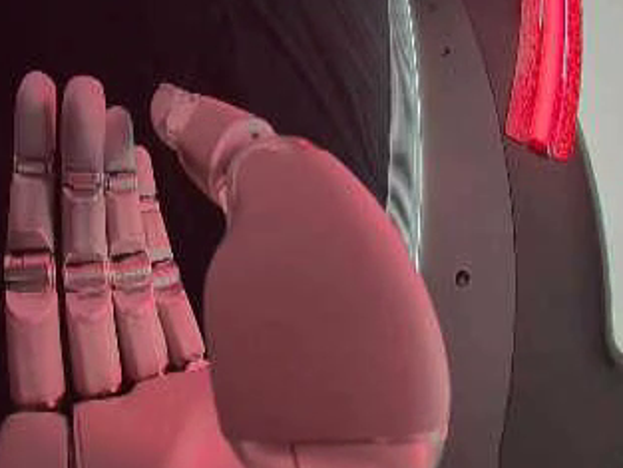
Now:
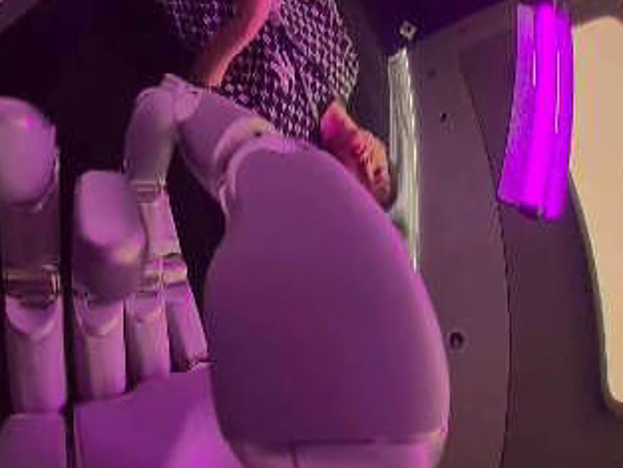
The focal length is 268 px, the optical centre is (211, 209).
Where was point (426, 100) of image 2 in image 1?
[428, 35]
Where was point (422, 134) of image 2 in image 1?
[424, 69]
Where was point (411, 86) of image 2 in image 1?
[411, 17]
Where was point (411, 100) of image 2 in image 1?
[411, 32]
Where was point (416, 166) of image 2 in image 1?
[418, 101]
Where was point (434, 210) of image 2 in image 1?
[437, 146]
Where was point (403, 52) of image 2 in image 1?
out of view
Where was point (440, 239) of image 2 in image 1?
[444, 177]
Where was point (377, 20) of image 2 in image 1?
out of view
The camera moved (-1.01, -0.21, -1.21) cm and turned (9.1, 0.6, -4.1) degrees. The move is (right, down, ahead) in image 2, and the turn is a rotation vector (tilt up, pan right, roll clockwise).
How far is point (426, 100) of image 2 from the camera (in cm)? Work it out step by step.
In image 1: (428, 35)
Lens distortion: too large to triangulate
Estimated depth ~ 171.7 cm
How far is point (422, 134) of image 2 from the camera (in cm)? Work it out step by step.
In image 1: (424, 69)
Lens distortion: too large to triangulate
Estimated depth ~ 167.0 cm
